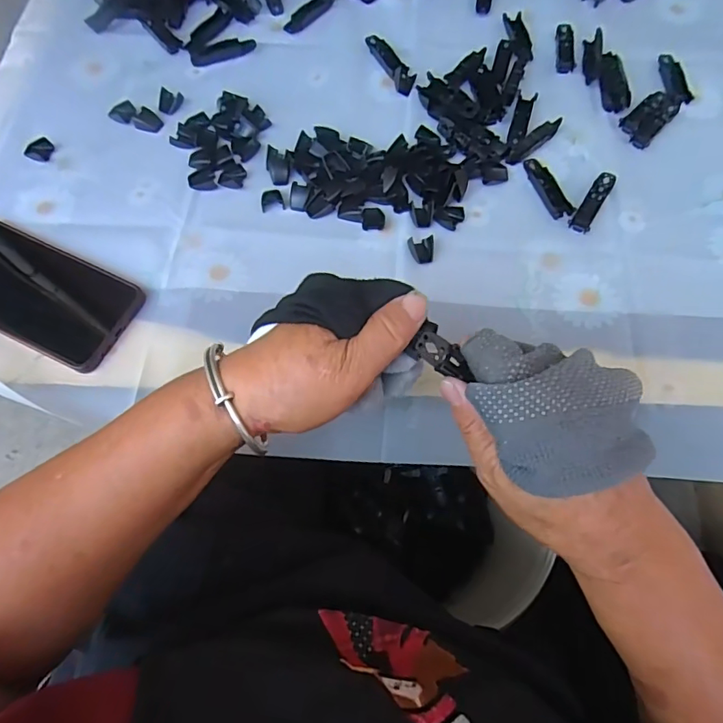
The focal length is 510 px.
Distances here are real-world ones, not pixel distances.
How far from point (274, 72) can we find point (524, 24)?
254 mm

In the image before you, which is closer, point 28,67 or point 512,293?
point 512,293

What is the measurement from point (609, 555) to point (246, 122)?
1.436ft

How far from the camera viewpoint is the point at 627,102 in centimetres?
46.2

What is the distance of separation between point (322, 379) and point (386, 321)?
0.136 ft

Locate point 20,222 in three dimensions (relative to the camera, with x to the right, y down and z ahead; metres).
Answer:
(-0.288, -0.118, 0.431)

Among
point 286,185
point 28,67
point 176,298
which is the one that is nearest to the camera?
point 176,298

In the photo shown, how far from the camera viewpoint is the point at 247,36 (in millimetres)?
508

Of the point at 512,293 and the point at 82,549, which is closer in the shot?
the point at 82,549

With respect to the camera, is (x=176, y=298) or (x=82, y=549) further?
(x=176, y=298)

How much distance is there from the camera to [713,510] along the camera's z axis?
778 millimetres

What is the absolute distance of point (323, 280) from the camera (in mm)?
257

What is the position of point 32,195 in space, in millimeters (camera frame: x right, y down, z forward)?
(-281, -142, 436)

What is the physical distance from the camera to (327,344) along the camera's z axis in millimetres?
236

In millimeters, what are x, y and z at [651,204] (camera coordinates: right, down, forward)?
(243, -132, 427)

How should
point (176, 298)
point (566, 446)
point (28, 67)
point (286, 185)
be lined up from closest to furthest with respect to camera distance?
point (566, 446) < point (176, 298) < point (286, 185) < point (28, 67)

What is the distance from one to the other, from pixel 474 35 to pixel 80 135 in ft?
1.274

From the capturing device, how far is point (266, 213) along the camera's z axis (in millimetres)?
431

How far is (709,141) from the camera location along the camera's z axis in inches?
17.86

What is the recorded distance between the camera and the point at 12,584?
0.229m

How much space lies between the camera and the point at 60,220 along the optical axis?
43.1cm

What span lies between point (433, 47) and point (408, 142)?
11.8 centimetres

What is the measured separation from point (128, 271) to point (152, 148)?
5.17 inches
